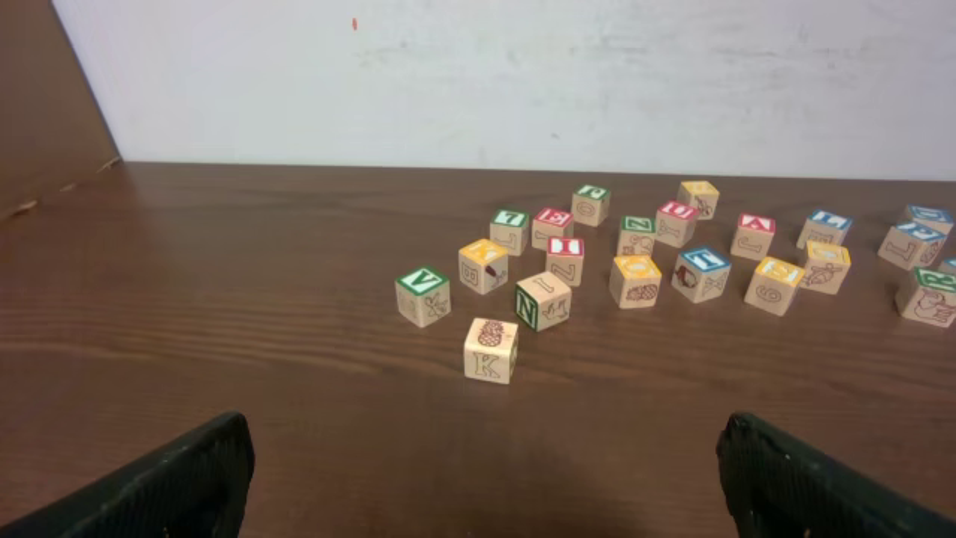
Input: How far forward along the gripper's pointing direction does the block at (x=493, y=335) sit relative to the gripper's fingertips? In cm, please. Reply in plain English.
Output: I'd say 19.4 cm.
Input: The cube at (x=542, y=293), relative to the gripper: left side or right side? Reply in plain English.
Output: My answer: right.
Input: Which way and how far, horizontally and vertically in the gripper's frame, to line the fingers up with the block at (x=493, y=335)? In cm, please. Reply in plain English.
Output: You'd move 0.8 cm to the right and 10.5 cm down.
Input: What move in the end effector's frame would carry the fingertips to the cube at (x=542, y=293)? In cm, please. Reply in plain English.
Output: In the tool frame, the offset from the fingertips to the cube at (x=542, y=293) is 4.4 cm to the right, 9.8 cm down and 23.7 cm forward.
